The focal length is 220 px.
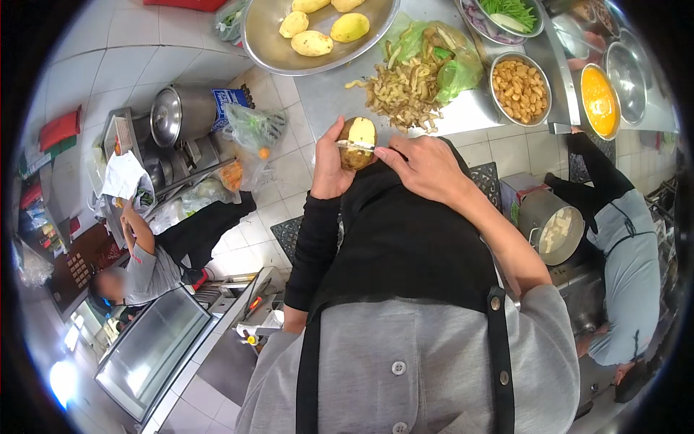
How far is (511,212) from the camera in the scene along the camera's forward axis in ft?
3.686

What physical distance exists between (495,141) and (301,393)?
60.45 inches

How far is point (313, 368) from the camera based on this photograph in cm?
18.2

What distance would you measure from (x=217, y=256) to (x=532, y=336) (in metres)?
2.700

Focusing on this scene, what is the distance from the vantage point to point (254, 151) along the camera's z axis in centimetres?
134.0

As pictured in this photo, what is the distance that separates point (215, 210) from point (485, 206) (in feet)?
4.669

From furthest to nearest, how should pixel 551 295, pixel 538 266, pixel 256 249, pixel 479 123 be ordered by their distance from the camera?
pixel 256 249
pixel 479 123
pixel 538 266
pixel 551 295

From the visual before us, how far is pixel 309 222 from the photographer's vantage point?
1.233 ft

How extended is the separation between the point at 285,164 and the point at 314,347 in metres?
1.547

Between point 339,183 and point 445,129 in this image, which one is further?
point 445,129

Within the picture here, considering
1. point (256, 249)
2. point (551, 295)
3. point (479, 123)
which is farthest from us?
point (256, 249)

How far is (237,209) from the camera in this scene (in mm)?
1532

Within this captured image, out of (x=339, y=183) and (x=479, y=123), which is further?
(x=479, y=123)

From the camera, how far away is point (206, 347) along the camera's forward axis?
1.110m

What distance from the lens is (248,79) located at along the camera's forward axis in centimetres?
125.8

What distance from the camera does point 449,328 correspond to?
17.5 centimetres

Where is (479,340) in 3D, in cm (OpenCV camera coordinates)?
(11.6, 10.8, 15.9)

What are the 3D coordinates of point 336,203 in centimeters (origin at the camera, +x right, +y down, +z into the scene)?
(-2.9, -3.2, 37.9)

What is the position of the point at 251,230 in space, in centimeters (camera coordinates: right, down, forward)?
(-93.8, 7.1, 191.0)

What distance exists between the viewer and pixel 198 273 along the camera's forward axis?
1051mm

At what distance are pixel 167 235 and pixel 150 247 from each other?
22.6cm

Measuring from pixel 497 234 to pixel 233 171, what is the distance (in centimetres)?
175.3
